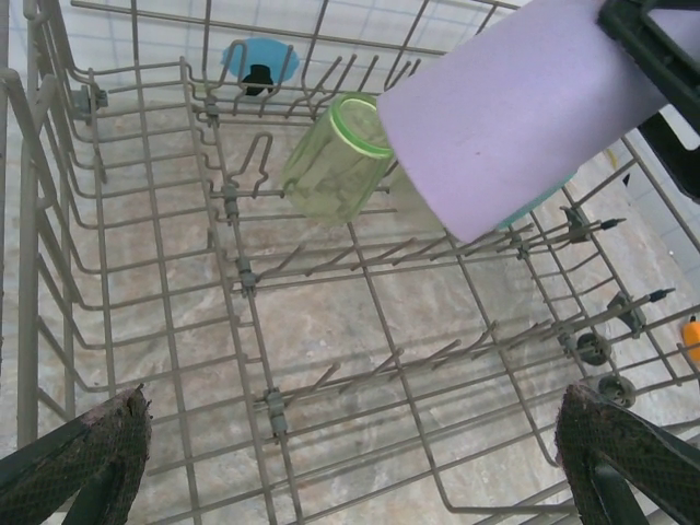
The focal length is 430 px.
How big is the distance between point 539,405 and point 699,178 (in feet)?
0.965

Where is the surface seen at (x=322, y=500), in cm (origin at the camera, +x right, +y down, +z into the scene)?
(-2.0, 17.6, 31.8)

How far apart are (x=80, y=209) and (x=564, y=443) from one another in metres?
0.397

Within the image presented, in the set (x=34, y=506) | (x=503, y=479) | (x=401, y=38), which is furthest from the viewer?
(x=401, y=38)

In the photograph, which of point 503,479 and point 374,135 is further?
point 503,479

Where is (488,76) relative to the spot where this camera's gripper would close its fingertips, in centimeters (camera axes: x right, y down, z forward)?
(5.6, -11.0, 7.8)

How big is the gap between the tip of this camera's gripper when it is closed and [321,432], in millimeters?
269

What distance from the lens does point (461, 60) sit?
0.183 meters

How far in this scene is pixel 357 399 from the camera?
1.201ft

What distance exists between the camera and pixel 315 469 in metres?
0.326

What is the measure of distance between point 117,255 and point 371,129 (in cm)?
23.5

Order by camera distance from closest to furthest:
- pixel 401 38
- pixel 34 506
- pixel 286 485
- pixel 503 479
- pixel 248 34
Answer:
pixel 34 506 < pixel 286 485 < pixel 503 479 < pixel 248 34 < pixel 401 38

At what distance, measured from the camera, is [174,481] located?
29.3cm

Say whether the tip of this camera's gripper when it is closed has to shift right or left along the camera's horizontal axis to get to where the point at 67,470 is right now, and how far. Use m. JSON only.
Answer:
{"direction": "left", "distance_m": 0.047}

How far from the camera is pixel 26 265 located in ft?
0.461

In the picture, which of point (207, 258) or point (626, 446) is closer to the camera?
point (626, 446)

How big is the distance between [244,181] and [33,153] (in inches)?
11.08

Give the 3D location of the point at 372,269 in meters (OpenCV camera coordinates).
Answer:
(0.024, 0.005, 0.441)

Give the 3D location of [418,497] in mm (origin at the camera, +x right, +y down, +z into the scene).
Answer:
(56, 187, 343)

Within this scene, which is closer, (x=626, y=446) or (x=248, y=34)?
(x=626, y=446)

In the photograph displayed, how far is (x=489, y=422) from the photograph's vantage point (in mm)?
397

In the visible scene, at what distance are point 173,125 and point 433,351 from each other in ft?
1.140

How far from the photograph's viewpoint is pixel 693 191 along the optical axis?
19.5 centimetres

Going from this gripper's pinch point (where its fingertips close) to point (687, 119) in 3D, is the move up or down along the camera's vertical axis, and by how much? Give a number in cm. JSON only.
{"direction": "up", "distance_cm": 8.1}

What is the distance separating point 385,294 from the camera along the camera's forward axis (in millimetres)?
430

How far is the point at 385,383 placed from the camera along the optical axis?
383 mm

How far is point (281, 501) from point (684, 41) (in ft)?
1.113
